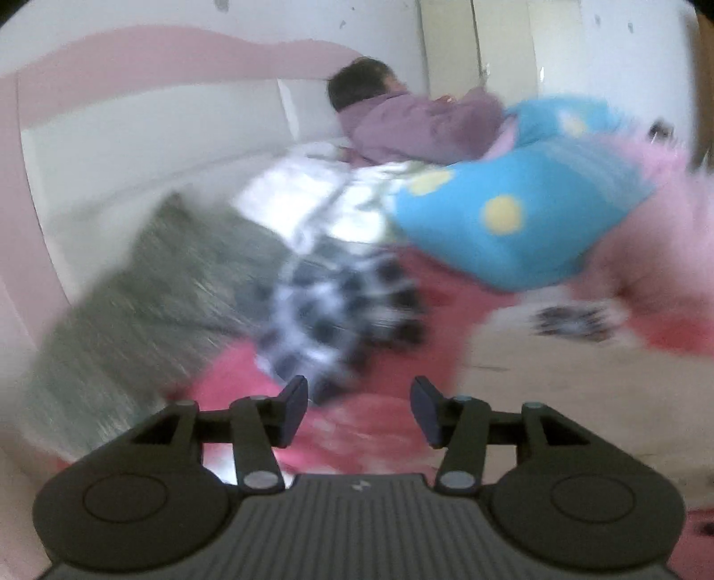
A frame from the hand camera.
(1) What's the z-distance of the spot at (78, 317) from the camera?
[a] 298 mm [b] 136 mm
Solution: a
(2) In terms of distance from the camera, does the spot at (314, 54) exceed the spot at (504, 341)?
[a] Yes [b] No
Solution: a
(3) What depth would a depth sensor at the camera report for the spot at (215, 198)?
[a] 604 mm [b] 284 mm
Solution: a
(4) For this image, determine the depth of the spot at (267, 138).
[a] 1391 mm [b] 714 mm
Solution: b
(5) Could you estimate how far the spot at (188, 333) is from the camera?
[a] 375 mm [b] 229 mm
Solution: a
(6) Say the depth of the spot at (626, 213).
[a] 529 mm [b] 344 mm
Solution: b
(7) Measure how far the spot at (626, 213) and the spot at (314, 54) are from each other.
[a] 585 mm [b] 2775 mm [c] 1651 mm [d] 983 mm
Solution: d
